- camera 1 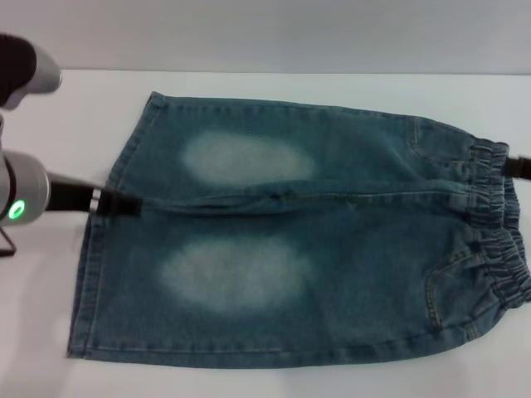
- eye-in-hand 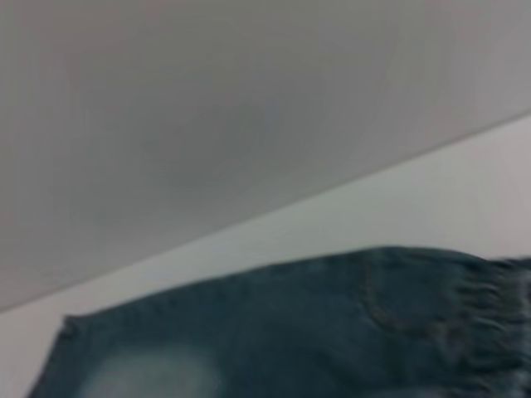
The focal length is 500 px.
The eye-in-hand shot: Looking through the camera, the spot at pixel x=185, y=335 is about 0.478 m away.
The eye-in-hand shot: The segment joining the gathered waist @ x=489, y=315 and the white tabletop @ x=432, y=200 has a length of 0.131 m.
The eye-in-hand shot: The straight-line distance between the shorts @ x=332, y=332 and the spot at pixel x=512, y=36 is 0.262 m.
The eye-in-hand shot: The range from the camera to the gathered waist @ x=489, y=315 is 0.329 m.
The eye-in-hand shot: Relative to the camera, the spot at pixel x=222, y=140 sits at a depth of 0.461 m.
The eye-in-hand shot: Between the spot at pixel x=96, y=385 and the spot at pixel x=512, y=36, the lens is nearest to the spot at pixel x=512, y=36.
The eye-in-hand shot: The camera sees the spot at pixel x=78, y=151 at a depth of 0.487 m.
